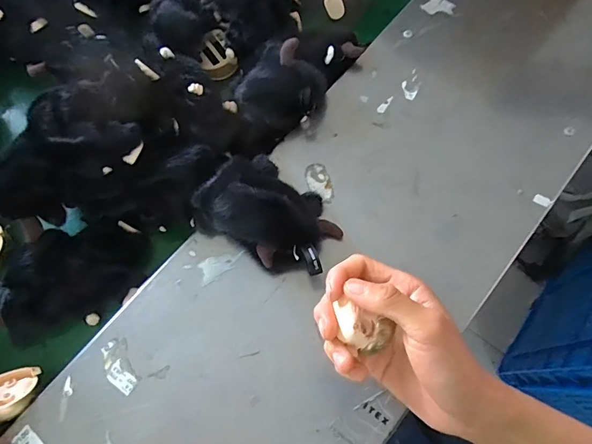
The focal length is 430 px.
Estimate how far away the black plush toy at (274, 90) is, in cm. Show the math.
Opposite edges: (269, 41), (269, 153)
Physical size ≈ 10.9 cm
Apparent size = 153 - 41 = 112 px
Distance = focal length × physical size / apparent size = 430 × 10.9 / 112 = 41.8 cm
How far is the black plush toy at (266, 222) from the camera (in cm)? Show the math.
Opposite edges: (193, 194), (322, 272)
Physical size ≈ 13.2 cm
Apparent size = √((322 - 193)² + (272 - 194)²) = 151 px
Distance = focal length × physical size / apparent size = 430 × 13.2 / 151 = 37.6 cm
